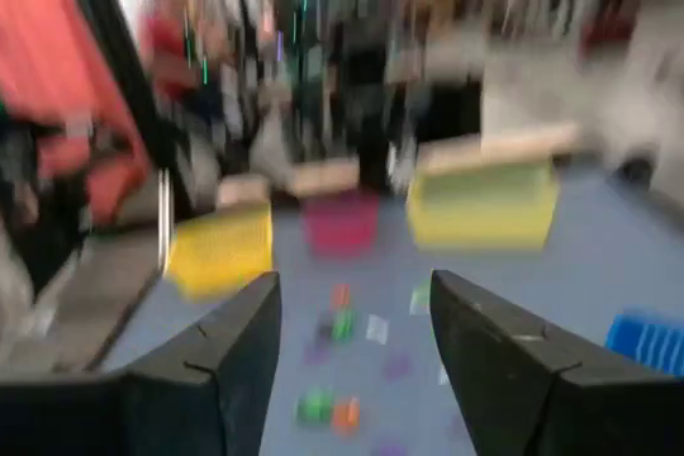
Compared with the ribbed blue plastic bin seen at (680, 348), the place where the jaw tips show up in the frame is higher.
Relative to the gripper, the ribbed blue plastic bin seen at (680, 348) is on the right.
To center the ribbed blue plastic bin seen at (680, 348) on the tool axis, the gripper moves 11 inches to the right and 6 inches down.
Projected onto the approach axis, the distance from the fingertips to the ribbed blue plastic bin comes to 7 inches.
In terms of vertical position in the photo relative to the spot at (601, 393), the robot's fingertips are further up.
